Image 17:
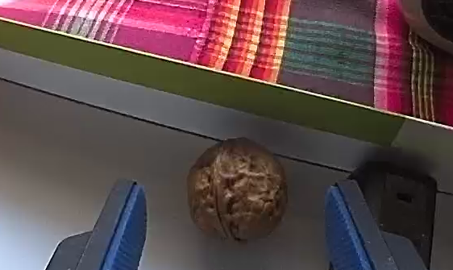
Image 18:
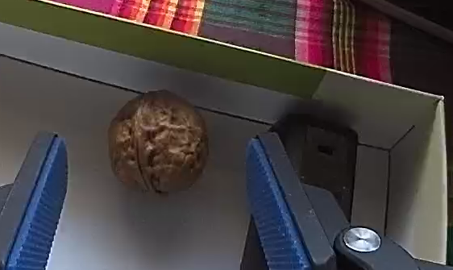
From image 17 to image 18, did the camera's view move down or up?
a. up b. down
b
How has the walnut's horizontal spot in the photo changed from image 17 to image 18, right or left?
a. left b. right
a
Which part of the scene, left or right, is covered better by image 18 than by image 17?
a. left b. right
b
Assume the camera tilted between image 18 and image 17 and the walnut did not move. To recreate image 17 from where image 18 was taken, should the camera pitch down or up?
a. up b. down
a
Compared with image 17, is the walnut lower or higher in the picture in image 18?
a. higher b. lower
a
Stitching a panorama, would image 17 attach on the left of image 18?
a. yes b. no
a
